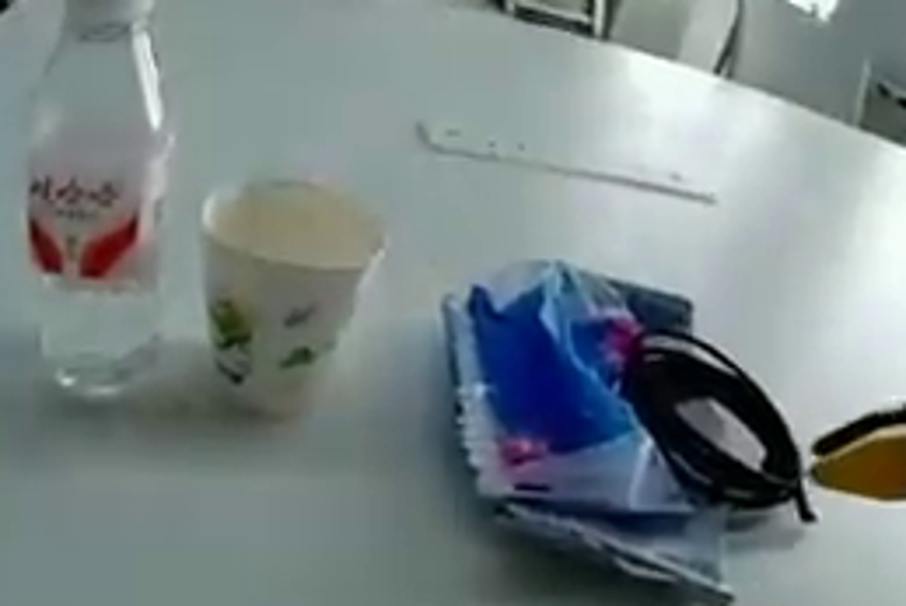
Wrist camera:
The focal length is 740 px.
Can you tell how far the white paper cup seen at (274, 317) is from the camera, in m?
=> Approximately 0.269 metres.
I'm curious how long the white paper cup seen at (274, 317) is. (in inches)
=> Approximately 3.8 inches.
